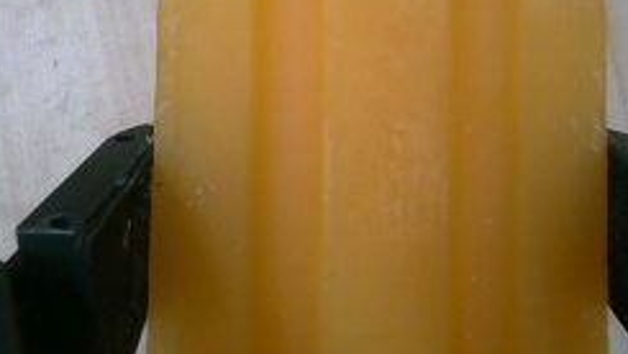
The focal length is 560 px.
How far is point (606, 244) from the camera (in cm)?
8.7
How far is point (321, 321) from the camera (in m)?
0.080
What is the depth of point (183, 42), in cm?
8.4
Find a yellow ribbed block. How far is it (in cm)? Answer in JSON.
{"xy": [378, 126], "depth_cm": 8.2}
